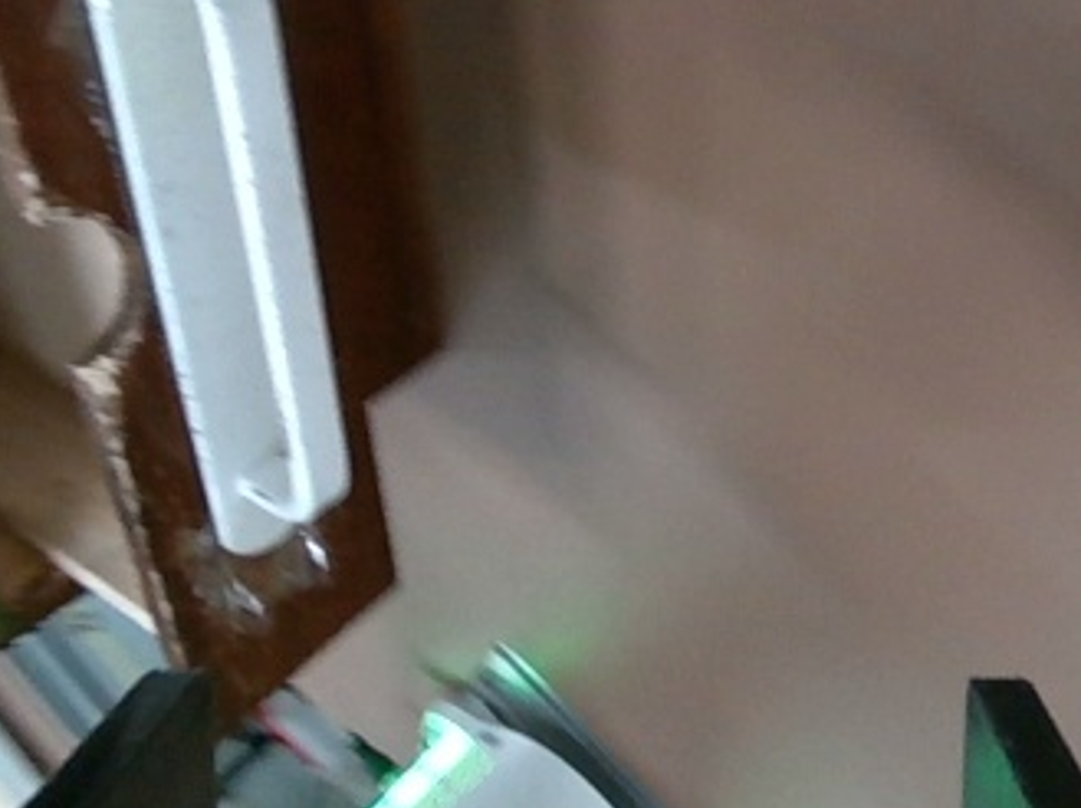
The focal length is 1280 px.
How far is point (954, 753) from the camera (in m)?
0.480
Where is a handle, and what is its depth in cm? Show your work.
Location: (208, 195)
Endpoints: (129, 182), (298, 142)
Apparent span = sqrt((298 - 129)**2 + (182 - 142)**2) = 174 px
Real span ~ 4.3 cm
Distance = focal length * real span / apparent span = 1280 * 4.3 / 174 = 31.6 cm
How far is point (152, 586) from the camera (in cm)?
36.3
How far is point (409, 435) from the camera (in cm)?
64.0
